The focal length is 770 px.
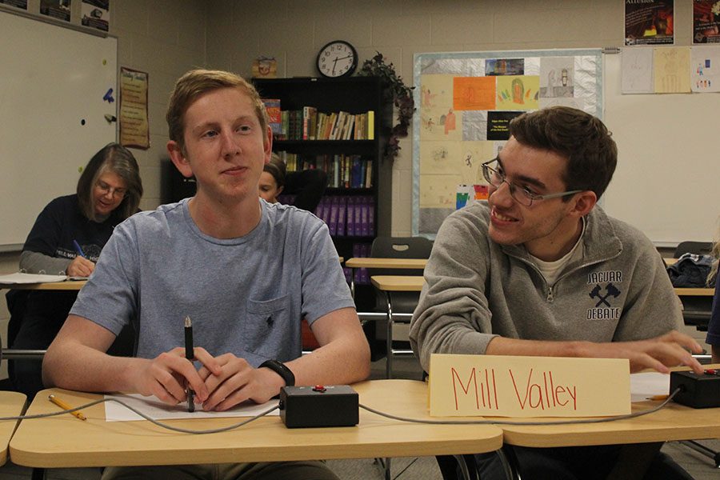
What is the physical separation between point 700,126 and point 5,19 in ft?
15.1

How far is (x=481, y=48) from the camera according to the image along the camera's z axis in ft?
19.2

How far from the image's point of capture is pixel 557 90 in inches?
226

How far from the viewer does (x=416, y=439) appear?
105 cm

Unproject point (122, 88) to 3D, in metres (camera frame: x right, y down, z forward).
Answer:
(-1.59, -1.02, 5.15)

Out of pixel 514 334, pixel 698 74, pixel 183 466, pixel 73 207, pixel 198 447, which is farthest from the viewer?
pixel 698 74

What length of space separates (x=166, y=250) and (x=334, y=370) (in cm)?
44

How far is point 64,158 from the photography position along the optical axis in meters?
4.64

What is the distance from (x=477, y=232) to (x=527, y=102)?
4427mm

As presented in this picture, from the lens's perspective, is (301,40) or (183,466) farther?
(301,40)

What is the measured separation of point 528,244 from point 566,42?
4540mm

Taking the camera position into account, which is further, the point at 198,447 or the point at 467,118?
the point at 467,118

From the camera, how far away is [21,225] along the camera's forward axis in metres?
4.31

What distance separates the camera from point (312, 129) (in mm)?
5824

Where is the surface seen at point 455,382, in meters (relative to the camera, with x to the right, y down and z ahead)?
(0.15, 0.22, 1.20)

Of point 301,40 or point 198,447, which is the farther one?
point 301,40

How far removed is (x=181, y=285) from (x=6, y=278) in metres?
1.70

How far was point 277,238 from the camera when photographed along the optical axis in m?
1.61

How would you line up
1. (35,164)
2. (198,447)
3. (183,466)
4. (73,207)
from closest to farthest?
(198,447) → (183,466) → (73,207) → (35,164)

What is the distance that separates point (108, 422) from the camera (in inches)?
44.2

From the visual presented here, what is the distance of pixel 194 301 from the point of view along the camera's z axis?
1.53 metres

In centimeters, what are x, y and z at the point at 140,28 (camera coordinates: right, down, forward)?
(-153, -147, 533)

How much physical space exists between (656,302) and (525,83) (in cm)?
442
